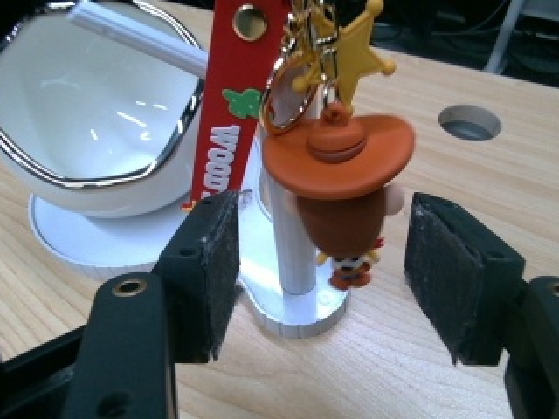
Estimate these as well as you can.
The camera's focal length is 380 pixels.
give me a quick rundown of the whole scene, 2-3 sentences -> A keychain with a cowboy figure in a brown-orange hat hangs from a white stand on a light wood table, along with a red strap and a yellow charm. The two dark gripper fingers are open on either side of the figure. A glossy white bowl-like object with a shiny silver rim sits on a round white base at the left.
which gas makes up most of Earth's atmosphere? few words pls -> Nitrogen, about 78%
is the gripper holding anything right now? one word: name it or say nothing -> Nothing
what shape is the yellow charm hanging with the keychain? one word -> Star
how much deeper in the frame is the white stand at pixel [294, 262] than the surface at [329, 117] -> 85 millimeters
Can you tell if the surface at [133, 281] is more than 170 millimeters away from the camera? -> no
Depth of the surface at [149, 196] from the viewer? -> 216 millimeters
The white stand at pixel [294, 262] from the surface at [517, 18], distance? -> 1498 millimeters
